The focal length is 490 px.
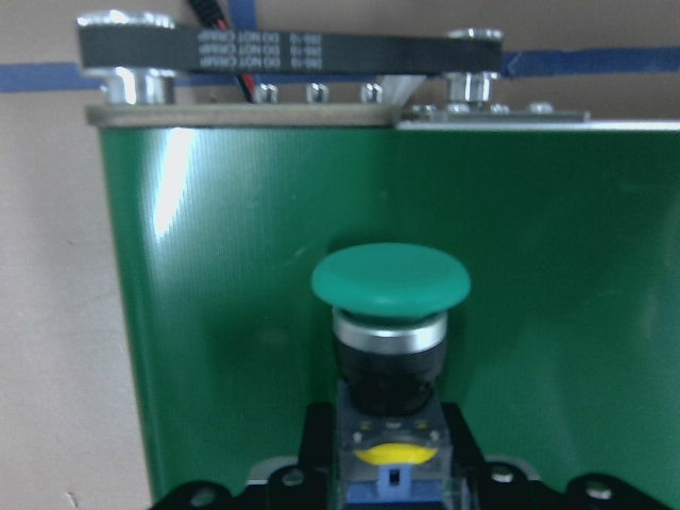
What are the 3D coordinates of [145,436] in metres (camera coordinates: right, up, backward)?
(-0.063, -0.057, -0.156)

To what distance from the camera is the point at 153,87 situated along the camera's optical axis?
12.5cm

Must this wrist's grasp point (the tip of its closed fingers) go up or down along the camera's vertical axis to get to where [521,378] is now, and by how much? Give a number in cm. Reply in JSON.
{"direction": "up", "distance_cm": 1.9}

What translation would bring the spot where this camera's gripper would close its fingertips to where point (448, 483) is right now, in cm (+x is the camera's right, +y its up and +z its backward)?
(1.4, 0.0, 3.6)

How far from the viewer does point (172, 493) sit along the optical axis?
0.106 meters

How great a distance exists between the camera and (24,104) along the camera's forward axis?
18.7 centimetres

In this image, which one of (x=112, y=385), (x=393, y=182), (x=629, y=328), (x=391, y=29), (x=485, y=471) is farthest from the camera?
(x=112, y=385)

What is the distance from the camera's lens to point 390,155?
13.2 cm

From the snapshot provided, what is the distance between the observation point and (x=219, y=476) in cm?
15.7

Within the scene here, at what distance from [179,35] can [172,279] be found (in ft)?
0.208

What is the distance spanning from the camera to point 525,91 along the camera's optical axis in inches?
8.02

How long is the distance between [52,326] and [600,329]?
217mm

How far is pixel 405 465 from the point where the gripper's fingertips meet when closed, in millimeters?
37

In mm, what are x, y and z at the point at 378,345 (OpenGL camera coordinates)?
(9, -22, -122)

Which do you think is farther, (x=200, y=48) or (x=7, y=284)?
(x=7, y=284)

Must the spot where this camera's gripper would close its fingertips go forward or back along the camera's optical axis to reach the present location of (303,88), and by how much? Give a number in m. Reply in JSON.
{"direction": "forward", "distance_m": 0.033}

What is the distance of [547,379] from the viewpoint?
0.159 m

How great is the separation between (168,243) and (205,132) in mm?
32

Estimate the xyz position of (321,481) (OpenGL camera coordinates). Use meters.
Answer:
(-0.005, -0.052, -0.114)

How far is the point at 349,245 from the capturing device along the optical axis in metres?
0.138

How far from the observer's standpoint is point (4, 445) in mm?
231

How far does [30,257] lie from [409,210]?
0.164 m

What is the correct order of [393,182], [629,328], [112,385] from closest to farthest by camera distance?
[393,182] → [629,328] → [112,385]

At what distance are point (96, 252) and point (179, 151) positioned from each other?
104 millimetres

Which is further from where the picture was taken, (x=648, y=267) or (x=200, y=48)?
(x=648, y=267)

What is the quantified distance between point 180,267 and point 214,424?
5.1 centimetres

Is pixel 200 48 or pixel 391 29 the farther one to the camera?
pixel 391 29
